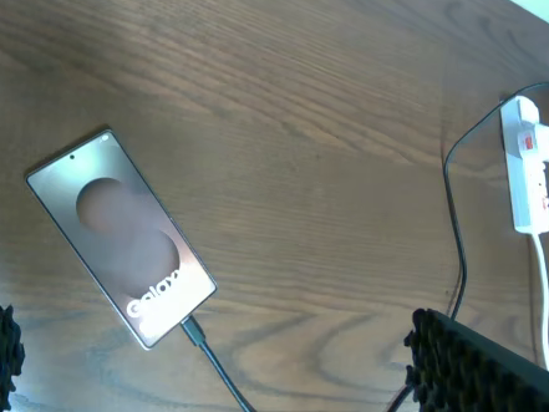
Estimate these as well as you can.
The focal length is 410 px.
Query: How far forward of the tool tip is the phone seen at (117, 227), along the tool axis? [cm] Round it. Tell me briefly.
Result: The phone seen at (117, 227) is 21 cm ahead.
Query: What lateral offset do the fingertips have to make up to be aligned with the phone seen at (117, 227)? [cm] Round it. Tell me briefly.
Result: 8 cm to the left, more or less.
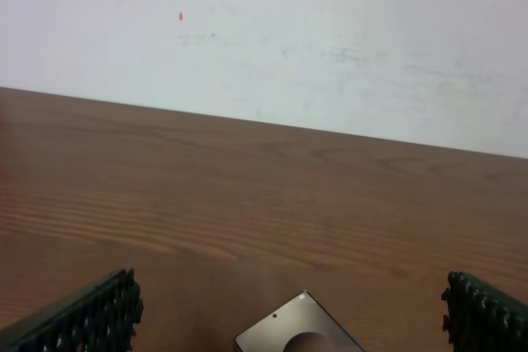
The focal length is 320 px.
Query: How far forward of the tool tip is the phone seen at (299, 329), along the tool axis? [cm] Round it. Tell me briefly.
Result: The phone seen at (299, 329) is 10 cm ahead.
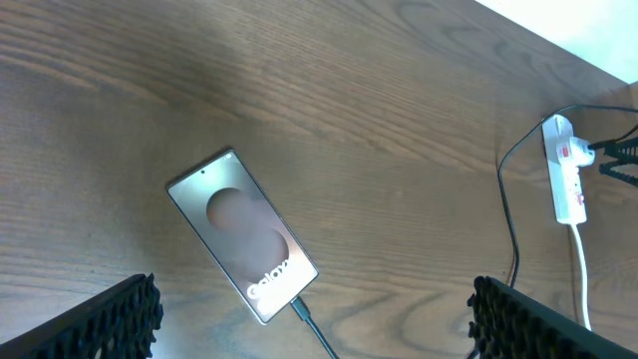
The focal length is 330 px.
Query: How far forward of the tool tip is the phone seen at (217, 195), along the tool axis? [cm] Round it. Tell me briefly.
Result: The phone seen at (217, 195) is 21 cm ahead.
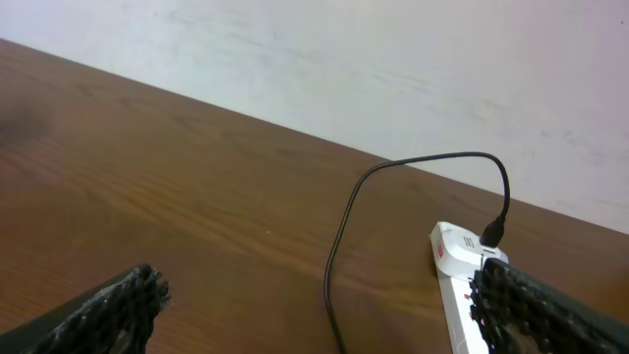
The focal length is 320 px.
Query: How far forward of the tool tip is the white adapter seen at (459, 252), along the tool axis? [cm] Round it. Tell me briefly.
Result: The white adapter seen at (459, 252) is 19 cm ahead.
